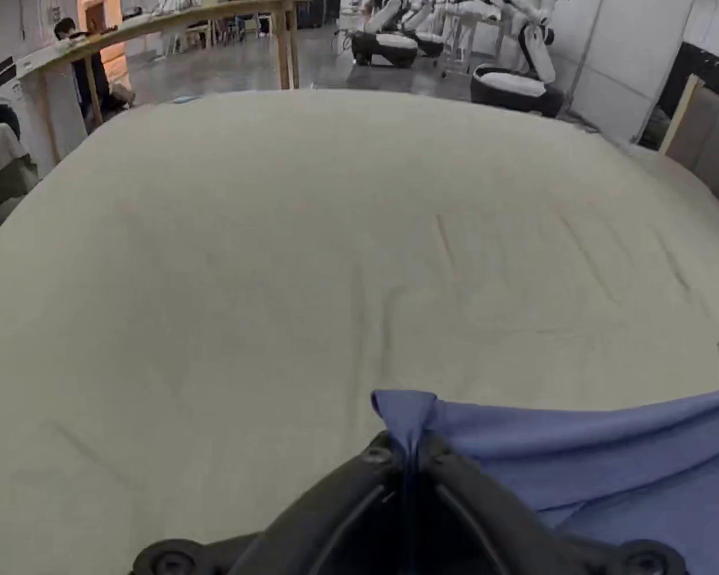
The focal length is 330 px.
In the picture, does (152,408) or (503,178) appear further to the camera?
(503,178)

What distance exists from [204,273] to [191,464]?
7.71 inches

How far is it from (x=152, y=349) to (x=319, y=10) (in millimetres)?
7973

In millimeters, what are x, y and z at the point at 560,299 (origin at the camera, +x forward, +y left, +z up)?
(318, -221, -14)

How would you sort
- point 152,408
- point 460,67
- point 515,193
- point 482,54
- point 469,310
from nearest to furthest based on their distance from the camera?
point 152,408 → point 469,310 → point 515,193 → point 460,67 → point 482,54

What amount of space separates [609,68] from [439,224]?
126.52 inches

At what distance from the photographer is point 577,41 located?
2197 millimetres

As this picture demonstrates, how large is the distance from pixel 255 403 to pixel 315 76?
338.3cm

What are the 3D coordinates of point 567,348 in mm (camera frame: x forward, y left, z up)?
(275, -201, -60)

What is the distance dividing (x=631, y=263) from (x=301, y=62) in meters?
4.150

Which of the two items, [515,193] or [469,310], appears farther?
[515,193]

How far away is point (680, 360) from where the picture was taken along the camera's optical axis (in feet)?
0.840

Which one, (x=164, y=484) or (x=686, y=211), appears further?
(x=686, y=211)

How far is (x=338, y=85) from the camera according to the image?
255.7 cm

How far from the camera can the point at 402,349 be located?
276 millimetres

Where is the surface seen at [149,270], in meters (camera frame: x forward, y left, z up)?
(0.335, 0.242, 0.019)

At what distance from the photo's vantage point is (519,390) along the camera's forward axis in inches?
9.73

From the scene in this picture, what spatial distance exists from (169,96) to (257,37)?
3495 mm

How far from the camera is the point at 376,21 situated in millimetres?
2742

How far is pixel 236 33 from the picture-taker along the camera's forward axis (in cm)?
464.1

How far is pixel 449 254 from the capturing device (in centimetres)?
36.2

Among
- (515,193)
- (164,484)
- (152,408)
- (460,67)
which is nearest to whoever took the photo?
(164,484)

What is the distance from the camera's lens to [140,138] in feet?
2.027
